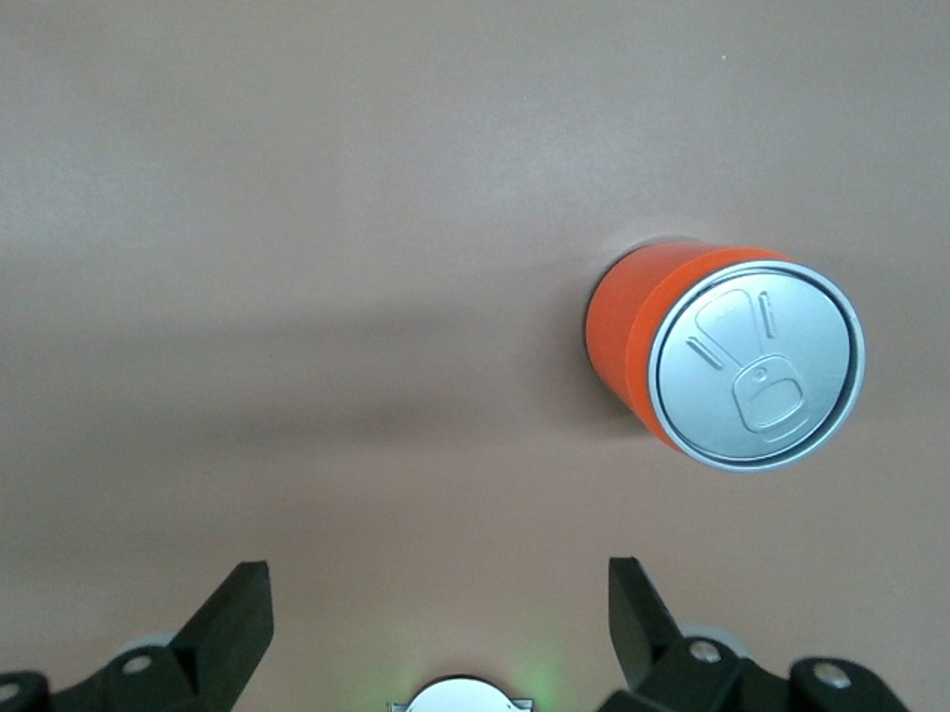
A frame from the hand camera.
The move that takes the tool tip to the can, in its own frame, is 20cm right, 4cm up and 26cm forward.
